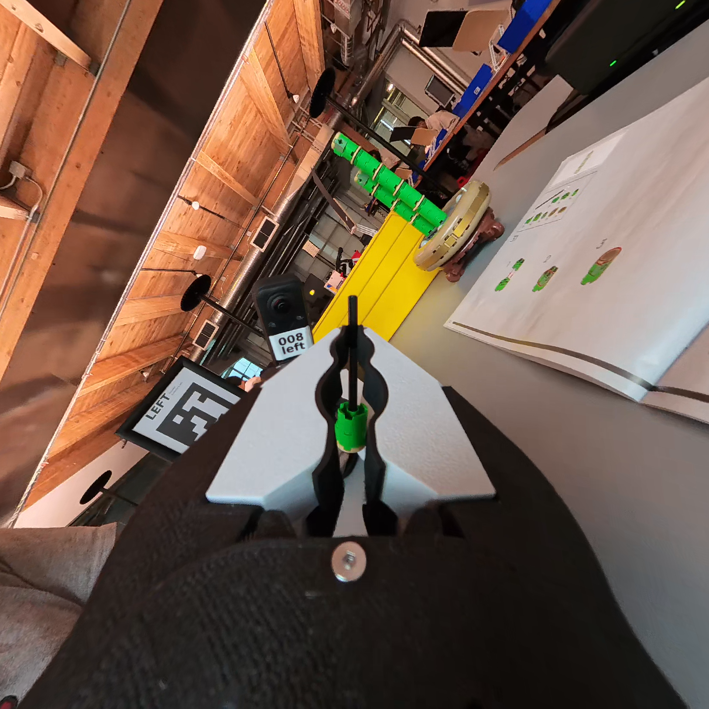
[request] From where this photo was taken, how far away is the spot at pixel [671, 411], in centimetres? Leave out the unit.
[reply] 9.0
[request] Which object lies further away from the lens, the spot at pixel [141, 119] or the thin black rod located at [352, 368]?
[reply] spot at pixel [141, 119]
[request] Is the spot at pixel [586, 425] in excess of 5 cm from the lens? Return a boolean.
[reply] True
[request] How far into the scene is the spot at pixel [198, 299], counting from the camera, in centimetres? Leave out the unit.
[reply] 292.6
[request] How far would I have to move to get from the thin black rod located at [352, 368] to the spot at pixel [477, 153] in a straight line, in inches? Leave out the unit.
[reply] 172.1
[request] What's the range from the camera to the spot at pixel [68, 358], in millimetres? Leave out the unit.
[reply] 2964
